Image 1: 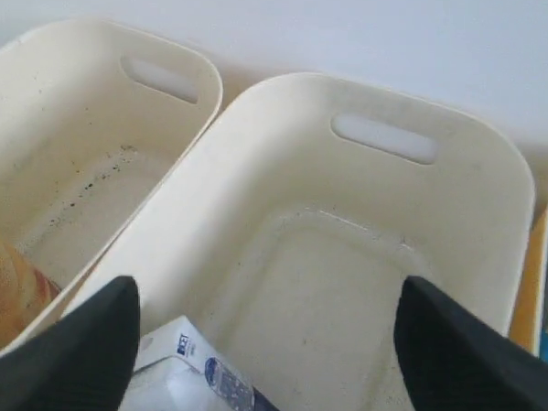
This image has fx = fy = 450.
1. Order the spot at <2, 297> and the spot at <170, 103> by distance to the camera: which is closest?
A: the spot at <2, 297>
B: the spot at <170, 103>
A
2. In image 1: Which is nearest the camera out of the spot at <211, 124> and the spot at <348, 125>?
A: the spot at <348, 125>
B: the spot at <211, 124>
B
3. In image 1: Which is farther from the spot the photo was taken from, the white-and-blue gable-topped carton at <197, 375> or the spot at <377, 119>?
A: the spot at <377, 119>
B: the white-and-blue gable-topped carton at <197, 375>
A
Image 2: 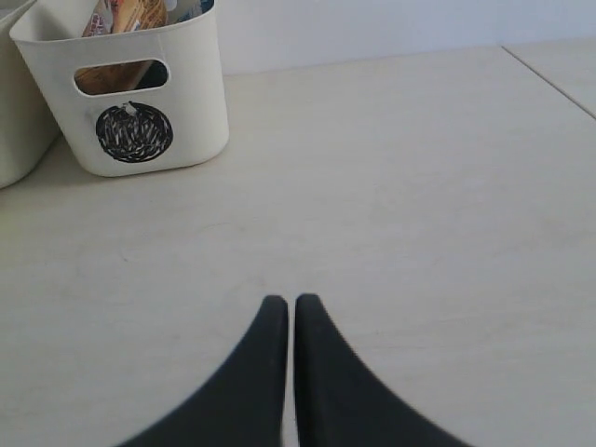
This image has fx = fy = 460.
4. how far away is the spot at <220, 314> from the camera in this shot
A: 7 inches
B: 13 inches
B
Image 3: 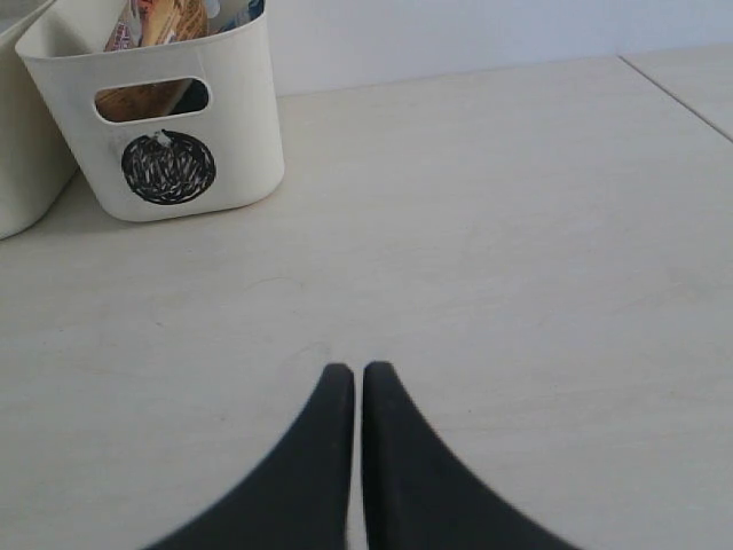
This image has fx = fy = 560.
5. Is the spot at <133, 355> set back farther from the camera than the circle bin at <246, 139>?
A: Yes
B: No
B
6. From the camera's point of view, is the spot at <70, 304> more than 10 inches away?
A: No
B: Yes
B
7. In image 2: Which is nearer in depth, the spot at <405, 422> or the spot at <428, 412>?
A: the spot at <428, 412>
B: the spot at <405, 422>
B
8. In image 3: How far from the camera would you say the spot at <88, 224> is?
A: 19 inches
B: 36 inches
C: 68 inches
A
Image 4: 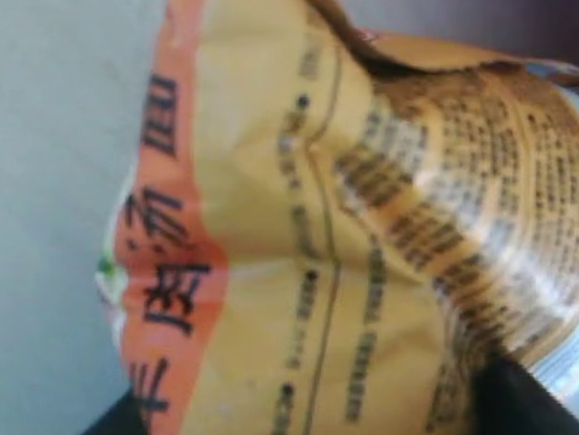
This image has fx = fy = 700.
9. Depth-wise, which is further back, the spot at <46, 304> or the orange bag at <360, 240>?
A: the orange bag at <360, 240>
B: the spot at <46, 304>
B
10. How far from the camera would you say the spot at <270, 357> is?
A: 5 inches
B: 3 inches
B
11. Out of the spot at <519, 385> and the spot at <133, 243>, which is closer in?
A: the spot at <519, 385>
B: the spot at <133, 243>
B
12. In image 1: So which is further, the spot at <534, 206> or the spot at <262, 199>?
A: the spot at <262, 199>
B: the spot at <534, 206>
A
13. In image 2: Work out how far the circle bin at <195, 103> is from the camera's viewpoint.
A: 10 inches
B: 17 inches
B
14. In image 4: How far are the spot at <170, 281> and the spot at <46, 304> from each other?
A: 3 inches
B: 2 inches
B
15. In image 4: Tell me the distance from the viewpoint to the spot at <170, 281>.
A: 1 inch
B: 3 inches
B
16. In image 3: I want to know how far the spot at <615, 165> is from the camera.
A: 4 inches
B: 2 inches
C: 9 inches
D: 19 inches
D
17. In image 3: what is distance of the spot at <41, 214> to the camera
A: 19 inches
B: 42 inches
A
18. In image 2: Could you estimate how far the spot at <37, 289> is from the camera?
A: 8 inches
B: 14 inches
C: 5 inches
B
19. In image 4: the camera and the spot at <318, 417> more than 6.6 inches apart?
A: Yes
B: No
B
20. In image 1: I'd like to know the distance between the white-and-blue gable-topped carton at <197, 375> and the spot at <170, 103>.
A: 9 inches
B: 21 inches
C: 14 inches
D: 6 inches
A
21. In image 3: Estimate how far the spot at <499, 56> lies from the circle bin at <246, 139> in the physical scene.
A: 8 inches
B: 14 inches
B
